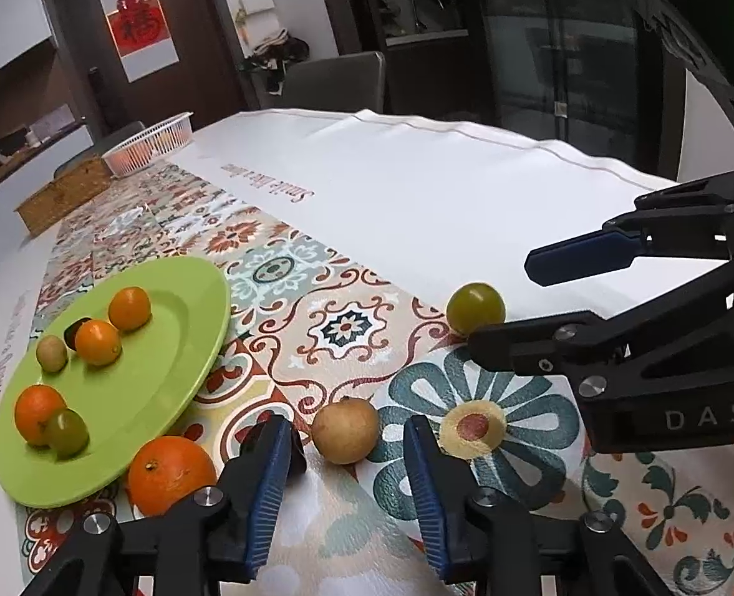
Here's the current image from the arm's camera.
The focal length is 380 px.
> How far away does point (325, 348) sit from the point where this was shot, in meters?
0.201m
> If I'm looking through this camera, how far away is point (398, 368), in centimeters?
18.1cm
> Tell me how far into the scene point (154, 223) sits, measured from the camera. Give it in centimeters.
42.6cm
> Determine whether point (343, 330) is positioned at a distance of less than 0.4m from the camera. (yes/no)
yes
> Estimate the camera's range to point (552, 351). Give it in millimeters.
102mm
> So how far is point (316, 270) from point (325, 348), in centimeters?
7.6cm
